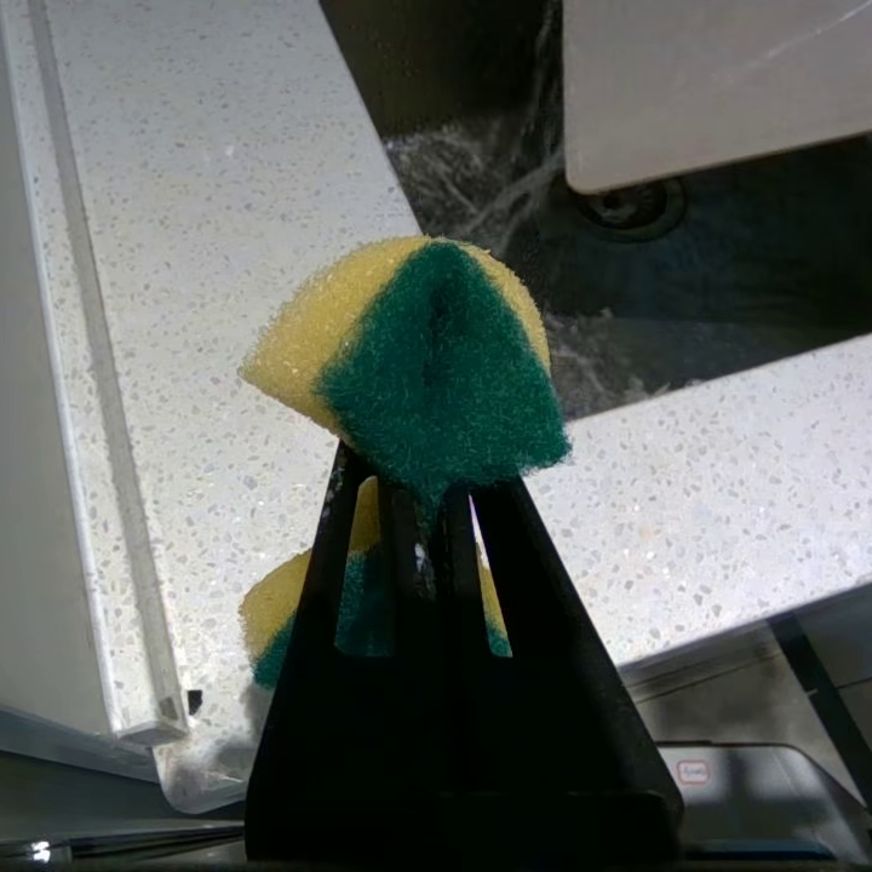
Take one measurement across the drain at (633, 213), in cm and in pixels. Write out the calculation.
Actual size ≈ 8.8 cm
Edge pixels: (587, 220), (684, 206)
Size in the image = √((684 - 587)² + (220 - 206)²) = 98 px
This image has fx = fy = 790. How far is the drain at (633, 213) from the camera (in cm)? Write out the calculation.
Depth = focal length · actual size / size in the image = 790 · 8.8 / 98 = 70.9 cm
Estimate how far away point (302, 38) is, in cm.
45.8
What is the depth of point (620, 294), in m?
0.639
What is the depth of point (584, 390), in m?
0.595
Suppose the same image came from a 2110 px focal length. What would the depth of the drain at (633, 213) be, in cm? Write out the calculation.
Depth = focal length · actual size / size in the image = 2110 · 8.8 / 98 = 189.5 cm
